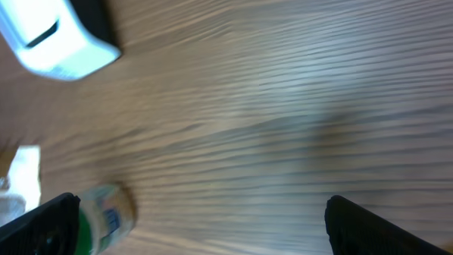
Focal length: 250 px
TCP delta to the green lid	left 11.3 cm, then down 12.4 cm, then forward 8.3 cm
